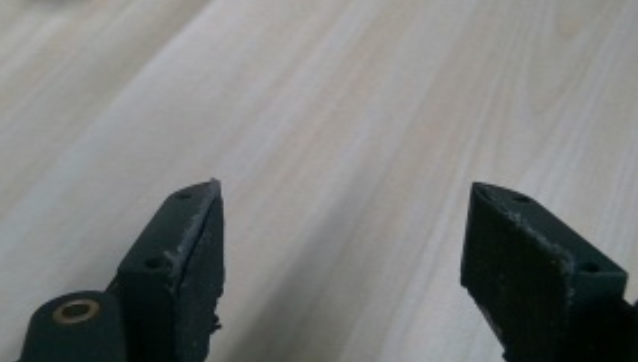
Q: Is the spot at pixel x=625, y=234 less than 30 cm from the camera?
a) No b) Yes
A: b
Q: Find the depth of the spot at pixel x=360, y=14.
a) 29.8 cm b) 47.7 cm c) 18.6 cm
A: c
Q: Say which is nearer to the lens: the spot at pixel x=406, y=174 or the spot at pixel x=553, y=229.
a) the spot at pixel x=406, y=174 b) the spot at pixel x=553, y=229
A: b
